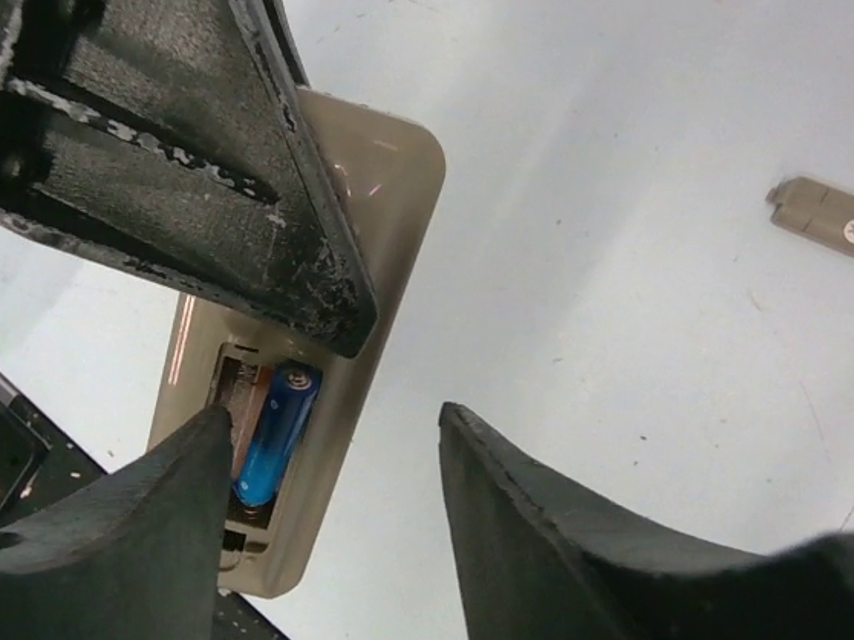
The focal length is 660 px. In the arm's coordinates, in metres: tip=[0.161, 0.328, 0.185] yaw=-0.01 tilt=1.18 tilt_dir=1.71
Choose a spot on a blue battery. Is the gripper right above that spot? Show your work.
Blue battery: at (293, 386)
Where the gripper would land: (341, 422)
Offset right in the picture ≈ -0.008 m
Offset up in the picture ≈ 0.007 m
Picture right, in the arm's axes = (cos(yaw), sin(yaw)) = (cos(-0.01), sin(-0.01)) = (1.000, -0.010)
Picture up, in the arm's axes = (-sin(yaw), cos(yaw)) = (0.010, 1.000)
Move = offset right × picture right + offset up × picture up = -0.008 × (1.000, -0.010) + 0.007 × (0.010, 1.000) = (-0.008, 0.007) m
Target = tip + move = (0.161, 0.328) + (-0.008, 0.007) = (0.153, 0.335) m
Distance to move = √((-0.008)² + 0.007²) = 0.011 m
Lined up (within 0.02 m)? 0.011 < 0.02, so yes
